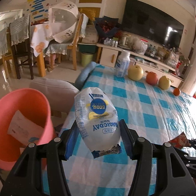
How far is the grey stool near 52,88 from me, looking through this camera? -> 0.319 m
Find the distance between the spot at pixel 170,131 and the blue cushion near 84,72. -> 0.427 m
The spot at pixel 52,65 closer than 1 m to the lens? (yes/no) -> no
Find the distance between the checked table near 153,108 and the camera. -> 0.309 m
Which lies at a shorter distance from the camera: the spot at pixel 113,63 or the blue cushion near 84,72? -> the blue cushion near 84,72
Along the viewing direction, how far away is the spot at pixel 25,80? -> 1.073 m
